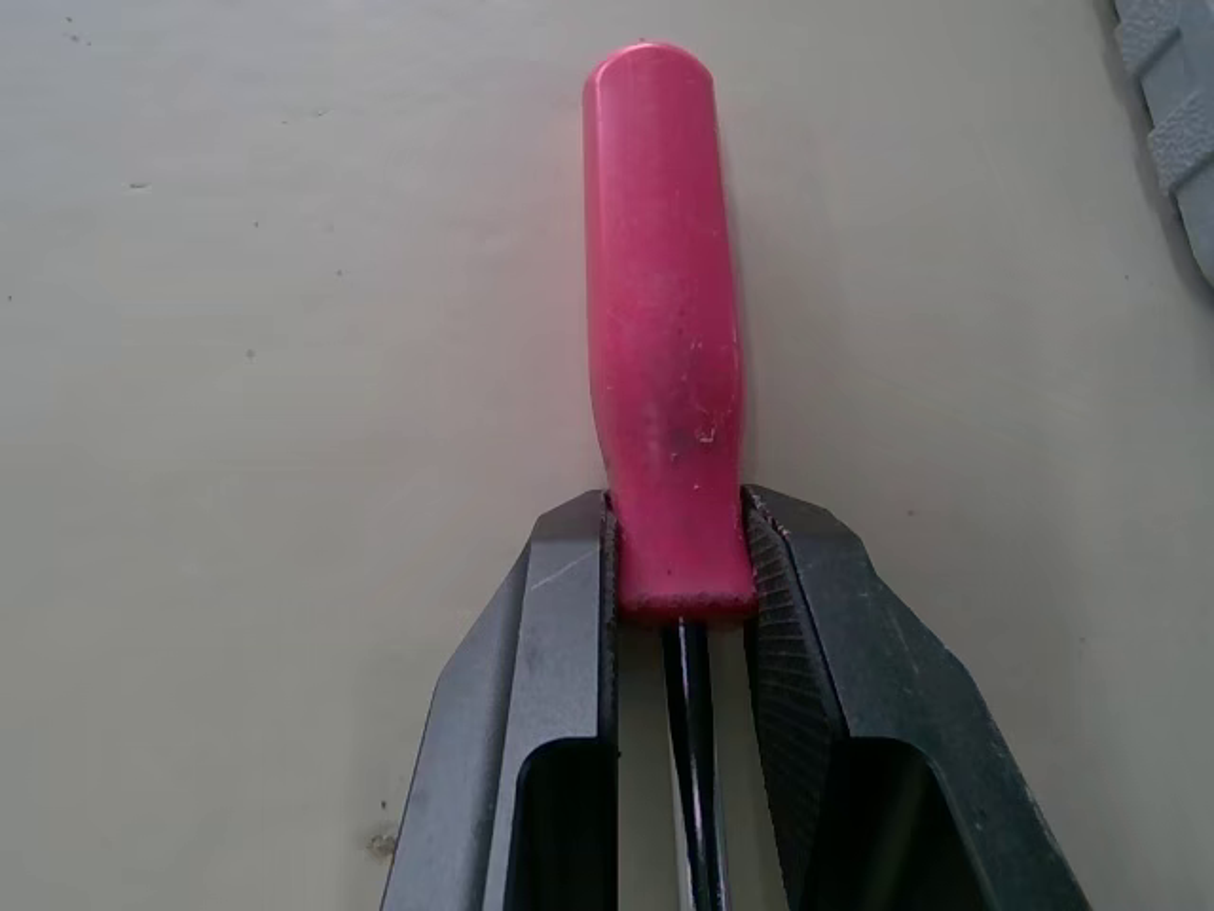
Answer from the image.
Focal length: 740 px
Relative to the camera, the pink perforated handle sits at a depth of ten centimetres.
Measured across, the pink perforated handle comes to two centimetres.
